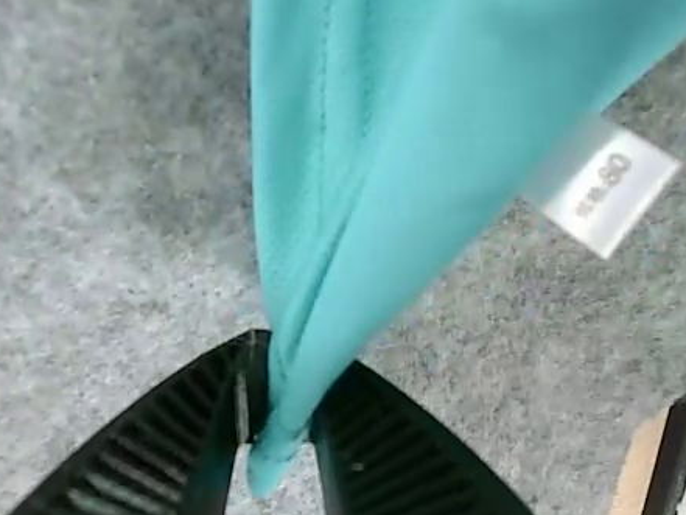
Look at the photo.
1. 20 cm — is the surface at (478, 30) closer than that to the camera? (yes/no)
yes
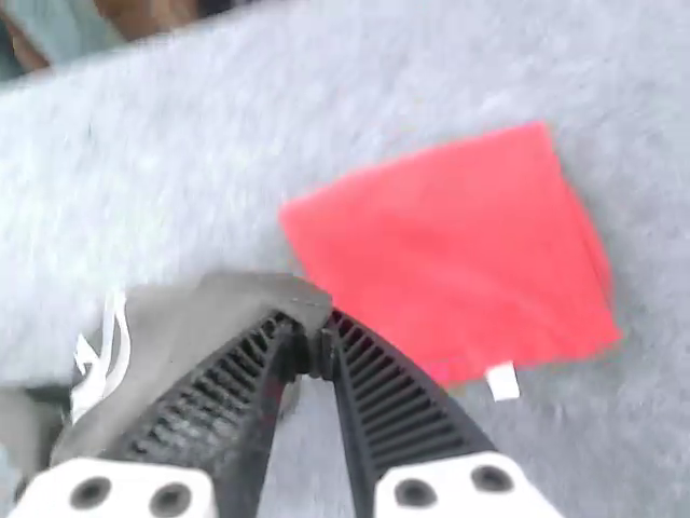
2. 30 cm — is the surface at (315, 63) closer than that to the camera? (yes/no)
no
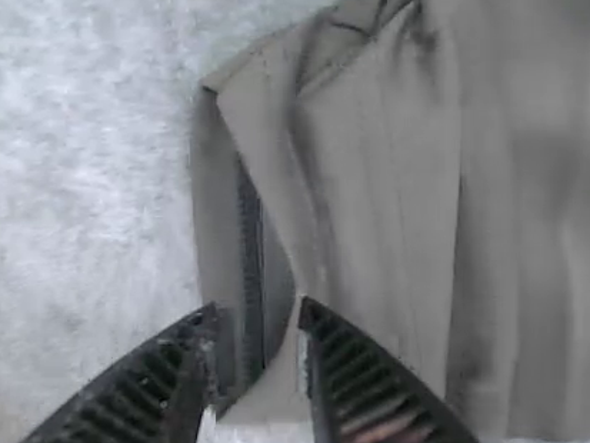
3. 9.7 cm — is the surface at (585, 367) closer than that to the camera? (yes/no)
no
